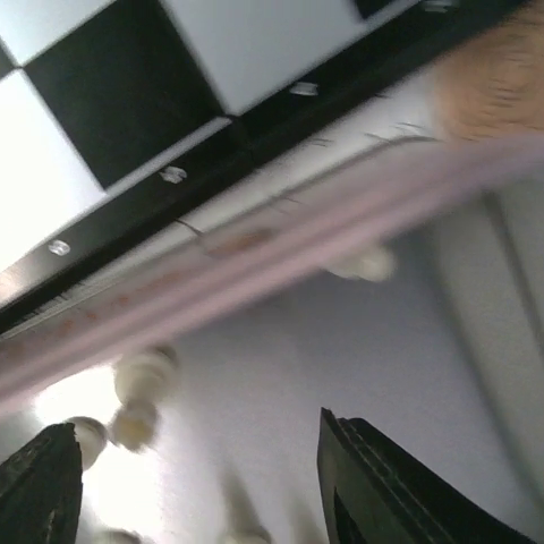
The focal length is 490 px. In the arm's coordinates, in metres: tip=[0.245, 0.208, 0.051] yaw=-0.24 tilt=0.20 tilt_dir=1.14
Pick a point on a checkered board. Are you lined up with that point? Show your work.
Checkered board: pixel (66, 116)
Going straight down, the gripper lands at: (206, 366)
Offset right in the image ~ -0.029 m
Offset up in the image ~ 0.065 m
Image right, in the arm's axes = (cos(yaw), sin(yaw)) = (cos(-0.24), sin(-0.24)) = (0.971, -0.238)
Image up, in the arm's axes = (-sin(yaw), cos(yaw)) = (0.238, 0.971)
Move = offset right * image right + offset up * image up = -0.029 * (0.971, -0.238) + 0.065 * (0.238, 0.971) = (-0.013, 0.070) m
Goal = tip + move = (0.245, 0.208) + (-0.013, 0.070) = (0.232, 0.278) m
Distance to move = sqrt((-0.013)**2 + 0.070**2) = 0.071 m
Lined up (within 0.02 m)? 0.071 >= 0.02, so no
